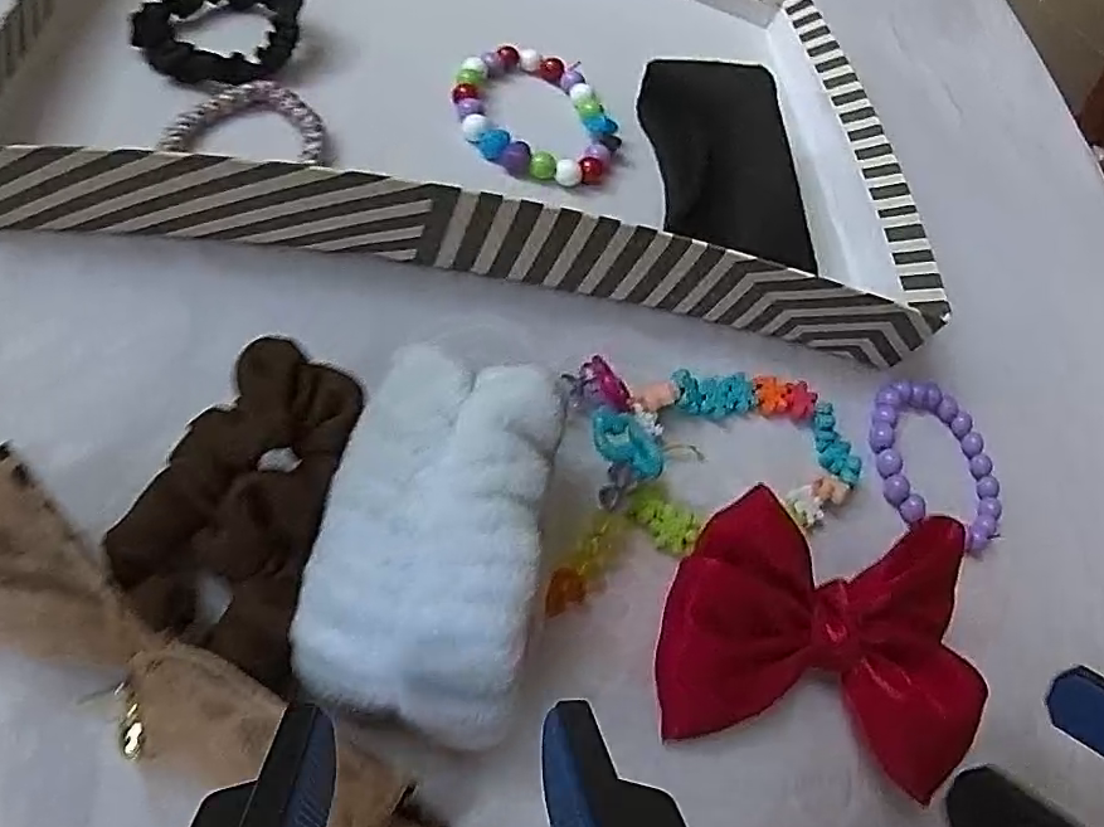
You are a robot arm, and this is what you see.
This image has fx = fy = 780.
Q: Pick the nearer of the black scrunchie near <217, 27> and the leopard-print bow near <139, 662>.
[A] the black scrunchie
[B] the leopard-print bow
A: B
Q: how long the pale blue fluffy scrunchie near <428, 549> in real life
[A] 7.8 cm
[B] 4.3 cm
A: A
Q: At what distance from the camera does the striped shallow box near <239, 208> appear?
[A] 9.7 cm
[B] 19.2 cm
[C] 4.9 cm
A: B
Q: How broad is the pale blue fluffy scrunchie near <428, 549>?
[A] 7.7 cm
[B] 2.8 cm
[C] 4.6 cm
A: C
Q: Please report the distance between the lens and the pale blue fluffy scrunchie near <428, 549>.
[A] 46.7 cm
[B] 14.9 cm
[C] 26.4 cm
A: B
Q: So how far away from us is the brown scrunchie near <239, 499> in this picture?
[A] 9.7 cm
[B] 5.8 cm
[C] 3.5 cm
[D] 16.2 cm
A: D
